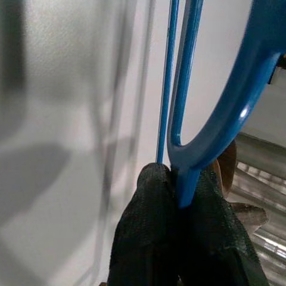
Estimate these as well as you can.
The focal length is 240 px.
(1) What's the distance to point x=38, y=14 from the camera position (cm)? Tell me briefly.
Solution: Measured from the camera, point x=38, y=14 is 7.7 centimeters away.
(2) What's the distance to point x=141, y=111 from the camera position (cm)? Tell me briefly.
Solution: Measured from the camera, point x=141, y=111 is 15.7 centimeters away.
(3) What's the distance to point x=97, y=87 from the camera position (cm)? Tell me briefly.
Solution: Measured from the camera, point x=97, y=87 is 11.2 centimeters away.
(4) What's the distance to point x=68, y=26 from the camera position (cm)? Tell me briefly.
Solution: Measured from the camera, point x=68, y=26 is 8.6 centimeters away.
